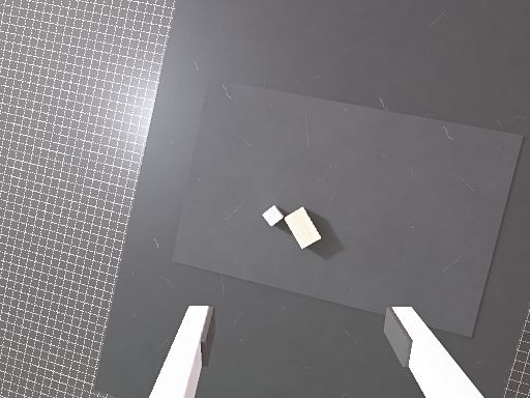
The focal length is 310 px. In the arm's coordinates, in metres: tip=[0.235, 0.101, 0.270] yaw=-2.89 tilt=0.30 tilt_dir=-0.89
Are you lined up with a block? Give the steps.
Block: pixel (302, 227)
Where the gripper would land: (301, 232)
Gap right in the picture ≈ 0.002 m
Gap up in the picture ≈ 0.007 m
Picture right, in the arm's axes = (cos(yaw), sin(yaw)) = (cos(-2.89), sin(-2.89)) = (-0.969, -0.249)
Picture up, in the arm's axes = (-sin(yaw), cos(yaw)) = (0.249, -0.969)
Move = gap right × picture right + gap up × picture up = 0.002 × (-0.969, -0.249) + 0.007 × (0.249, -0.969) = (0.000, -0.007) m
Goal = tip + move = (0.235, 0.101) + (0.000, -0.007) = (0.235, 0.094) m
Length of the move = √(0.000² + (-0.007)²) = 0.007 m
Lined up (within 0.02 m)? 0.007 < 0.02, so yes
